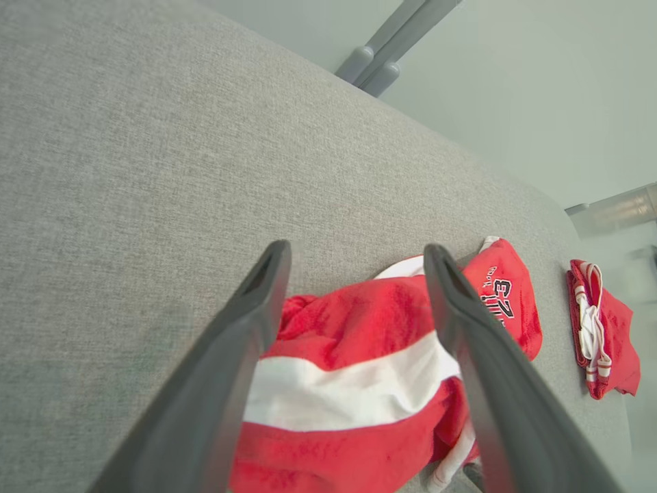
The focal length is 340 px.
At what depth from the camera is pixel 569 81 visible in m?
0.62

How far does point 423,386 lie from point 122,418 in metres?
0.13

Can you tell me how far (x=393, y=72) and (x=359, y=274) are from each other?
0.52 metres

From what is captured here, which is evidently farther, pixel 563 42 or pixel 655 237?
pixel 655 237

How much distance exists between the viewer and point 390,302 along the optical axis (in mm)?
169

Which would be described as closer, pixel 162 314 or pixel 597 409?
pixel 162 314

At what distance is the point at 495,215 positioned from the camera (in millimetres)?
393

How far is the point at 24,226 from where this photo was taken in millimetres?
145

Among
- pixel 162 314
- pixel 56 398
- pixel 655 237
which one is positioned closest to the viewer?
pixel 56 398

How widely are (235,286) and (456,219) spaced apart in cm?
24.0

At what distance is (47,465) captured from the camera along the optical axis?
13.1 cm

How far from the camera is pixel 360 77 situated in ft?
2.06

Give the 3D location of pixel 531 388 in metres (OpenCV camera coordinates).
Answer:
(0.037, 0.026, 0.059)

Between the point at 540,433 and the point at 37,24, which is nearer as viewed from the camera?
the point at 540,433

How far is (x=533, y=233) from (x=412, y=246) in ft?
0.90

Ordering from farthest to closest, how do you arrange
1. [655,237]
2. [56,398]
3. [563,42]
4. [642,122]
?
[655,237] > [642,122] > [563,42] > [56,398]

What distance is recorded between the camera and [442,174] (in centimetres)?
35.6

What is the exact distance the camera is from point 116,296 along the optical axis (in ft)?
0.52

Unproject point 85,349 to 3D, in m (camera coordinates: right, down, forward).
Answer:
(-0.104, 0.044, 0.146)

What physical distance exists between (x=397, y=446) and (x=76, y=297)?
161 millimetres

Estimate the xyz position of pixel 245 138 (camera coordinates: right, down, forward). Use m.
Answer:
(-0.055, -0.072, 0.221)

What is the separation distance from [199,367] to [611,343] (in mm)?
541

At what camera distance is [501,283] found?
0.29m
